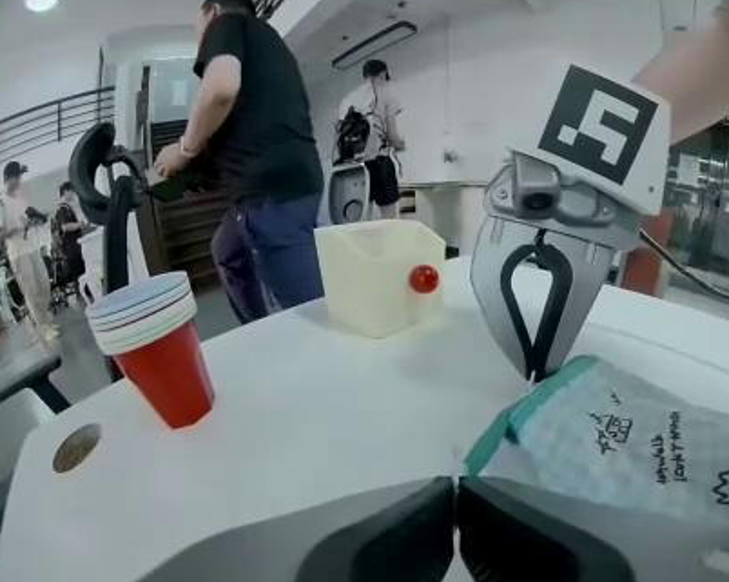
The depth of the spot at pixel column 526, row 439 is 0.11 m.
Of the spot at pixel column 280, row 370 and the spot at pixel column 262, row 454, the shallower in depth is the spot at pixel column 262, row 454.
The 3D distance between the spot at pixel column 474, row 122 and the spot at pixel column 526, row 439 comes to 2.95 m.
